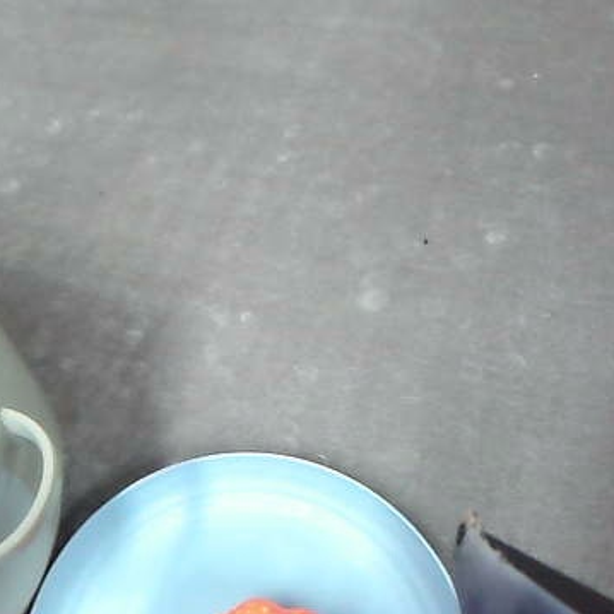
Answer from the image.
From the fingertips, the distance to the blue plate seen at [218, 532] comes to 26.0 centimetres.
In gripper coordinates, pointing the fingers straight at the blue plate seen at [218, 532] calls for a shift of 1.2 centimetres to the right and 13.4 centimetres down.
